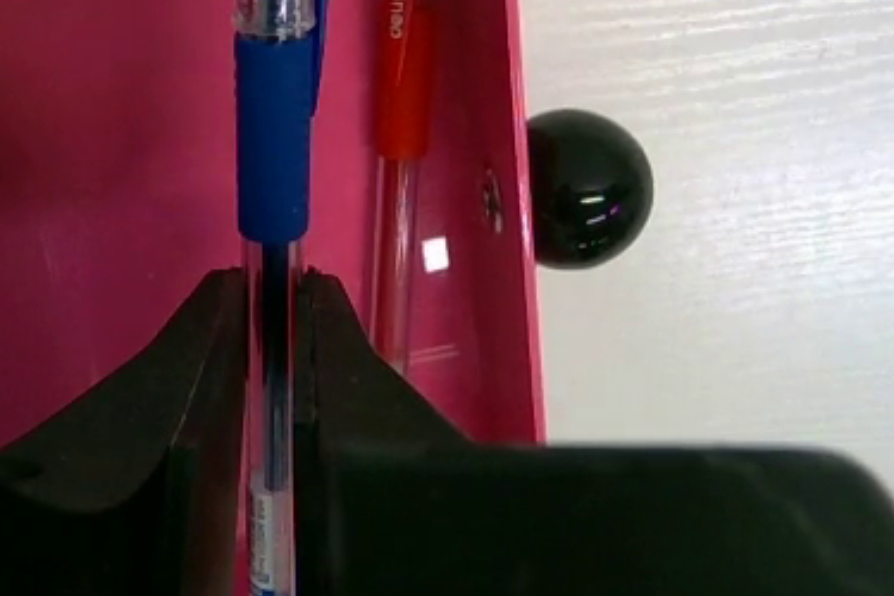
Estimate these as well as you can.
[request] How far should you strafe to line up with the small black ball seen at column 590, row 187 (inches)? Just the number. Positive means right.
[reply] 2.3
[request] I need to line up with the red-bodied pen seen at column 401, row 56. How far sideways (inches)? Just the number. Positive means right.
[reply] 1.0
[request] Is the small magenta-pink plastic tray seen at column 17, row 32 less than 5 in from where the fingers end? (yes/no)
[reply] yes
